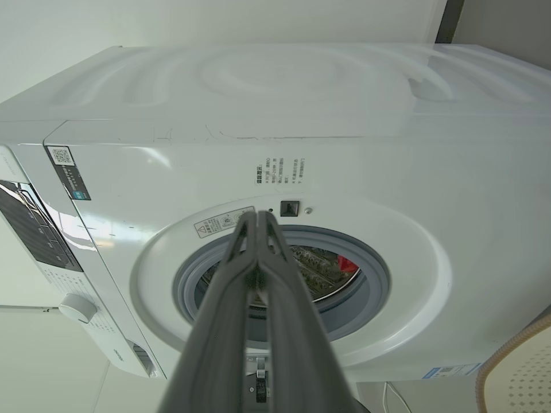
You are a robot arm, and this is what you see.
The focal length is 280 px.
Which one's nearer, the point at column 401, row 303 or the point at column 356, row 101?
The point at column 356, row 101
Which one's nearer, the point at column 419, row 125 or the point at column 213, row 219?
The point at column 419, row 125
Which one's nearer, the point at column 244, row 56 or the point at column 74, row 226?
The point at column 74, row 226
Quick one: depth of the point at column 73, row 245?
346 millimeters
So how far is the point at column 213, row 219 from the point at column 356, row 101?
226 millimeters
